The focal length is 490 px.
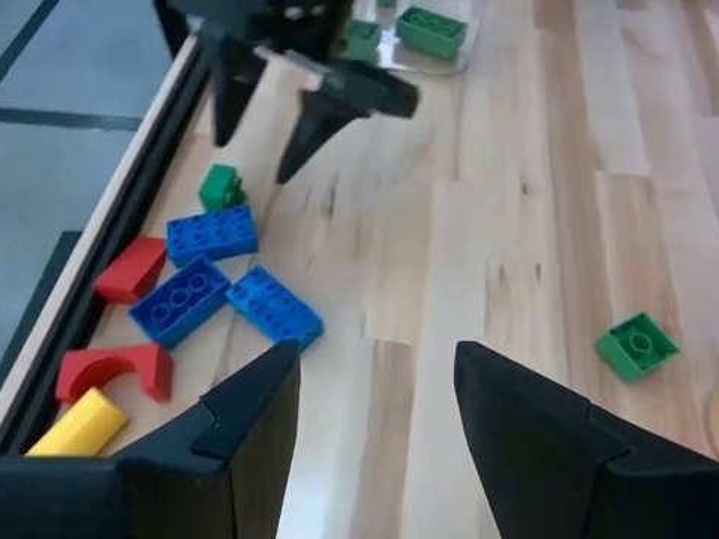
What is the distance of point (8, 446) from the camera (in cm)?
27.7

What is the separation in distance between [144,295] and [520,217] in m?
0.288

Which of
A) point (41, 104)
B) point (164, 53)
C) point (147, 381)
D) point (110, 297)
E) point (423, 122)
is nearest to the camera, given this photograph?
point (147, 381)

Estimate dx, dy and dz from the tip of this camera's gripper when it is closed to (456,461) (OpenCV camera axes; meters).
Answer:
(0.053, 0.095, 0.181)

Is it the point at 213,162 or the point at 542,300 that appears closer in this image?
the point at 542,300

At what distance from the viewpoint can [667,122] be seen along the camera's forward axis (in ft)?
1.440

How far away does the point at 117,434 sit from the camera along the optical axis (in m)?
0.293

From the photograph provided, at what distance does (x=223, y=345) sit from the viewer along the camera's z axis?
32.8 cm

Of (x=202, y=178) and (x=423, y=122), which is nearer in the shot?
(x=202, y=178)

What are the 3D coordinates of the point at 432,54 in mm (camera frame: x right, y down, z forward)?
(71, -212, 482)

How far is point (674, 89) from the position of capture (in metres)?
0.461

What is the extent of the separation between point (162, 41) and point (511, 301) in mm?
1959

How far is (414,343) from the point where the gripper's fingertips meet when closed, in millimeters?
224

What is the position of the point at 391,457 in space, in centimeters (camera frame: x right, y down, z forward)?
(1.9, 11.3, 29.1)

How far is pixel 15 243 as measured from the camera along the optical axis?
137.3 cm

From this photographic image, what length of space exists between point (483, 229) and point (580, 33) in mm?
278

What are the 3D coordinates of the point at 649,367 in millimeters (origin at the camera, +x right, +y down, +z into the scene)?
(174, 59, 299)

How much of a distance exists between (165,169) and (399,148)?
20.1 cm

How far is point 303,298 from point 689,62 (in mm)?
442

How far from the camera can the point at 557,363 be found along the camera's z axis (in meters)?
0.323

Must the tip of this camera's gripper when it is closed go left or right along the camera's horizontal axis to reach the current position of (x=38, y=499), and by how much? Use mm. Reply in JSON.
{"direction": "left", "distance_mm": 28}

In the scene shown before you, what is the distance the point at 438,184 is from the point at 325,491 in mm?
248

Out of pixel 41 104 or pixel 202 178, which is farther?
pixel 41 104

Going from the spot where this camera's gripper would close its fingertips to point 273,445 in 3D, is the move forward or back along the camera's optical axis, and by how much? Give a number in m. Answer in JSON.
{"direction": "back", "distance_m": 0.033}

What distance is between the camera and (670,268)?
361mm

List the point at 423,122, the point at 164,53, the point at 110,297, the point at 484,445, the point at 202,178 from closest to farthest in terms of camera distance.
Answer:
1. the point at 484,445
2. the point at 110,297
3. the point at 202,178
4. the point at 423,122
5. the point at 164,53

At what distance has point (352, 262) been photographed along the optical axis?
1.190 ft
